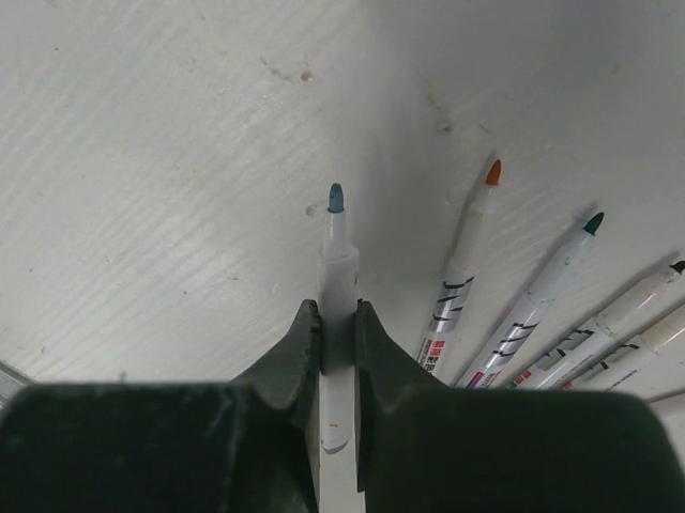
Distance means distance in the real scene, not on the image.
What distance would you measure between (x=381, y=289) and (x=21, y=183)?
0.443ft

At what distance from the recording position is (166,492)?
0.097ft

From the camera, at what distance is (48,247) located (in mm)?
163

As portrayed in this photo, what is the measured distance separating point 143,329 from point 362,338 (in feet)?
0.400

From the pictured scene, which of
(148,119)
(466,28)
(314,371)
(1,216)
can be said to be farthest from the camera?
(1,216)

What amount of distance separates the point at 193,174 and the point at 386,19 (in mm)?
77

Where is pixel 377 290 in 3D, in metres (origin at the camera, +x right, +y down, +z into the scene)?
(0.012, 0.011, 0.155)

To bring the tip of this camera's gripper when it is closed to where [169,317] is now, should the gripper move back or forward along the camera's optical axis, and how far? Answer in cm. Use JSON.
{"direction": "forward", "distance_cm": 2.7}

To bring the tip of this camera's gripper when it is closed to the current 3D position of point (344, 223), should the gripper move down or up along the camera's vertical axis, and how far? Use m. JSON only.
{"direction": "up", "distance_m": 0.028}

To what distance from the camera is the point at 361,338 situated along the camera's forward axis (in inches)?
4.13

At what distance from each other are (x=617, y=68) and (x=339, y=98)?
0.073 metres

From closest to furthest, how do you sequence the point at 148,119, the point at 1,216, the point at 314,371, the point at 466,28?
the point at 314,371, the point at 466,28, the point at 148,119, the point at 1,216

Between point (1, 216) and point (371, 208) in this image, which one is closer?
point (371, 208)

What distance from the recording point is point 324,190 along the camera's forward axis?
0.445 feet

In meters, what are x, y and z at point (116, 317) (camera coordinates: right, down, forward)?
(-0.100, 0.026, 0.181)

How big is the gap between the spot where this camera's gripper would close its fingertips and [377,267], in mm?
20

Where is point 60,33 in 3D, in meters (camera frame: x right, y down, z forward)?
(-0.081, -0.065, 0.118)

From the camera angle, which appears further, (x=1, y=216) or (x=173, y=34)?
(x=1, y=216)

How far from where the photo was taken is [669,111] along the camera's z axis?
0.364 ft

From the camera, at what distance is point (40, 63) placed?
0.124 meters

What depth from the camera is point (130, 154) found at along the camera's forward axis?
0.137m

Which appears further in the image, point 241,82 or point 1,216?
point 1,216

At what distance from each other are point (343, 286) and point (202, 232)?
60 millimetres

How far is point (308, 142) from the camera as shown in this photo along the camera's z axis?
0.418 feet

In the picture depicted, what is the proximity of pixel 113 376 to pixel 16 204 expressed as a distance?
3.69 inches

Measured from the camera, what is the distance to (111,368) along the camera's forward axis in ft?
0.658

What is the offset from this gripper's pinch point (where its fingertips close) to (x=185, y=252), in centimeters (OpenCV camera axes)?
(-5.8, -2.0, 0.7)
